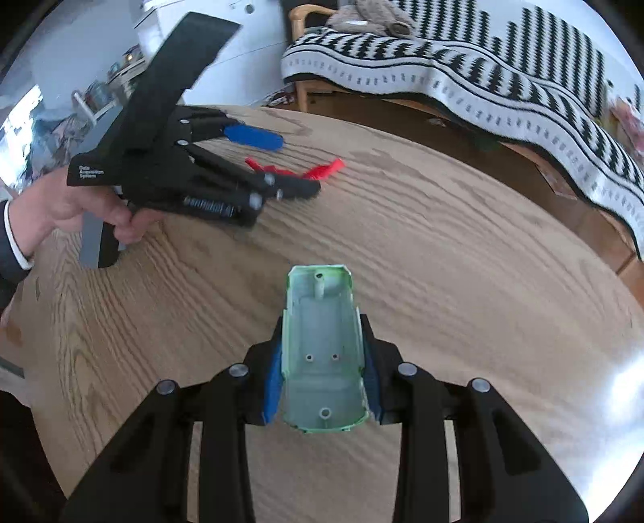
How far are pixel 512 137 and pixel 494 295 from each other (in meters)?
0.672

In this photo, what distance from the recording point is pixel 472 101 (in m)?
0.489

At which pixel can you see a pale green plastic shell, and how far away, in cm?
(320, 334), 10.7 cm

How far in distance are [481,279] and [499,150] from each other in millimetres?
1235

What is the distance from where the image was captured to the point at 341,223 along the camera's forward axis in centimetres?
17.4

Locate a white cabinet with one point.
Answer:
[225,53]

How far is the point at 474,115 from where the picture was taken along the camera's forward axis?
1.700ft

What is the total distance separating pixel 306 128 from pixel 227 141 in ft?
0.327

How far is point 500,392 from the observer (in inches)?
3.99

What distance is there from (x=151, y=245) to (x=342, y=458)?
219 millimetres

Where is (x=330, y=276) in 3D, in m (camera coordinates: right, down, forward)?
(0.004, 0.007, 0.127)

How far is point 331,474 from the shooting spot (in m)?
0.092

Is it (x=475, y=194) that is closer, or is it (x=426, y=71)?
(x=475, y=194)

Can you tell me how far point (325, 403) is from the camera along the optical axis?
8.6 centimetres

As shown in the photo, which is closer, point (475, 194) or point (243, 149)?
point (475, 194)

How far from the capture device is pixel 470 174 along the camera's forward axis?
0.640 feet

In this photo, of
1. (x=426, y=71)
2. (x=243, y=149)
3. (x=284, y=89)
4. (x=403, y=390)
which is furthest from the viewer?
(x=284, y=89)

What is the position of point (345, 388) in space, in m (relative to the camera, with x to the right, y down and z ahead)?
(0.009, 0.049, 0.090)

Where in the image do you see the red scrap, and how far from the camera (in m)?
(322, 171), 0.188 m

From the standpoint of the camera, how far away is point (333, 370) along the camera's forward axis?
0.312ft
